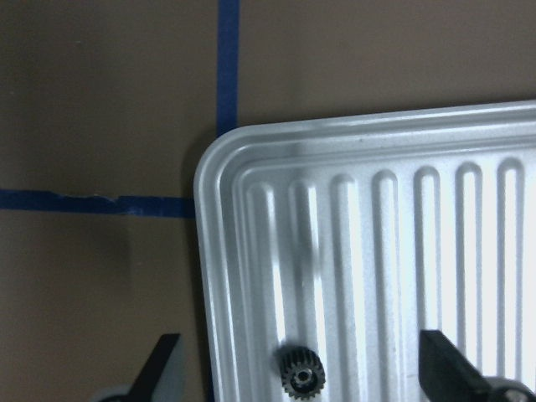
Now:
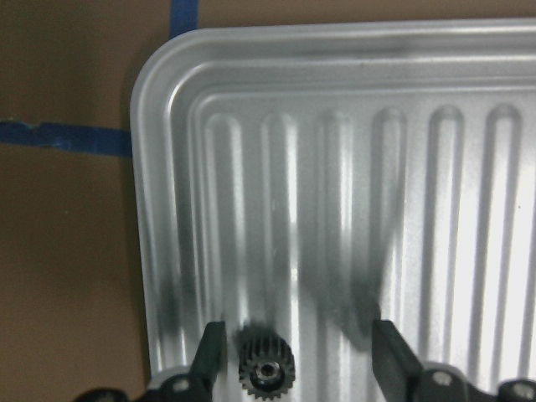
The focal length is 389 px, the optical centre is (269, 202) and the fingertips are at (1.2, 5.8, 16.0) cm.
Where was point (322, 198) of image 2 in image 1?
[337, 240]
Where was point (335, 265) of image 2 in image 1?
[350, 290]
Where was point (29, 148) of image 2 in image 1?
[110, 216]
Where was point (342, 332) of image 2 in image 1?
[359, 343]
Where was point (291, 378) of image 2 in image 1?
[322, 381]
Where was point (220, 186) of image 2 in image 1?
[259, 235]
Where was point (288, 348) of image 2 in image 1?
[317, 358]
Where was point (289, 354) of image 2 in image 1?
[319, 362]
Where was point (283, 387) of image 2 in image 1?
[316, 388]
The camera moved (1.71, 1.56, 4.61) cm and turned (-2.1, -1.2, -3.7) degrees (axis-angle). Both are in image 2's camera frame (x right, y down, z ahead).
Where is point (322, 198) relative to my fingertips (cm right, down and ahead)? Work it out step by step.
Match in image 1: (337, 240)
Lens distortion: small
Corrected for the turn = (337, 240) rotated by (2.1, 1.2, 3.7) degrees = (343, 230)
Parallax in y = 230 − 198 = 32 px
Pixels from centre = 230 − 202 = 28 px
Depth = (focal length × move down − pixels from centre × move ahead) ÷ parallax = (389 × 1.56 − 28 × 4.61) ÷ 32 = (606.84 − 129.08) ÷ 32 = 477.76 ÷ 32 = 14.9 cm
Right of the camera = (x − centre x) × depth ÷ focal length = (322 − 269) × 14.9 ÷ 389 = 2.0 cm
Down from the camera = (y − centre y) × depth ÷ focal length = (198 − 202) × 14.9 ÷ 389 = -0.2 cm
From the fingertips = (right, down, depth) − fingertips = (2.0, -0.2, 14.9) − (1.2, 5.8, 16.0) = (0.8, -6.0, -1.1) cm
Would closing now pinch that exact spot? no
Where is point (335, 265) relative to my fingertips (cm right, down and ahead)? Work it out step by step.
Match in image 1: (350, 290)
Lens distortion: small, but the parallax is too slight for a reliable depth
Depth ≈ 15.2 cm
Right of the camera = (x − centre x) × depth ÷ focal length = (335 − 269) × 15.2 ÷ 389 = 2.6 cm
Down from the camera = (y − centre y) × depth ÷ focal length = (265 − 202) × 15.2 ÷ 389 = 2.5 cm
From the fingertips = (right, down, depth) − fingertips = (2.6, 2.5, 15.2) − (1.2, 5.8, 16.0) = (1.4, -3.3, -0.8) cm
Would closing now pinch that exact spot? no
